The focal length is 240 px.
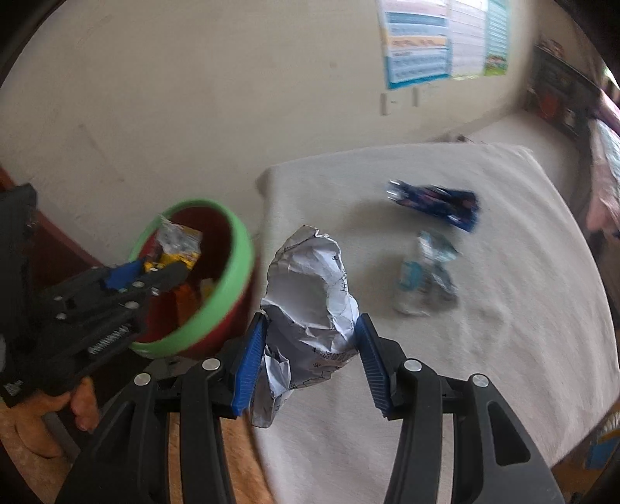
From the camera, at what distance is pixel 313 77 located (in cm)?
47.1

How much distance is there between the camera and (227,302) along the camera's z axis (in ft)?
0.800

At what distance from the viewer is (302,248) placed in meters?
0.119

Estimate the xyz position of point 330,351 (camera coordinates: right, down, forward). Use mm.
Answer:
(9, 39, 101)

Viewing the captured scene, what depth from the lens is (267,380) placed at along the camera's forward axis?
0.326 feet

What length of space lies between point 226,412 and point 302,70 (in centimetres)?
64.0

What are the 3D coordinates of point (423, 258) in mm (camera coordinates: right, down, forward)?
(108, -3, 213)

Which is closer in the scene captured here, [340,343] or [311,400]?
[340,343]

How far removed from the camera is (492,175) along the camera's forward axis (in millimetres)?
291

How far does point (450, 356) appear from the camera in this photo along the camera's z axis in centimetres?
19.5

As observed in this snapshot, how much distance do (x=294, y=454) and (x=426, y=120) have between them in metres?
1.113

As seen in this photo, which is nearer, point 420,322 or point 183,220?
point 420,322

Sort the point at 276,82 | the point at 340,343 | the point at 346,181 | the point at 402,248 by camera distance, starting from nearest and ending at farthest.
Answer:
the point at 340,343 → the point at 402,248 → the point at 346,181 → the point at 276,82

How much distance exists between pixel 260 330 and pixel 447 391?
82mm

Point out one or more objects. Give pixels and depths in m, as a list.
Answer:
- light blue-and-white wrapper [426, 275]: 0.211 m
- cloth-covered table [503, 310]: 0.200 m
- dark blue wrapper [433, 204]: 0.250 m
- bin [236, 267]: 0.258 m
- crumpled white paper [310, 294]: 0.109 m

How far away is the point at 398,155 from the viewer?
0.342 meters

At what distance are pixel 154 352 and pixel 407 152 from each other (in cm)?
46.2

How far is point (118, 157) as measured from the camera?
0.355 metres
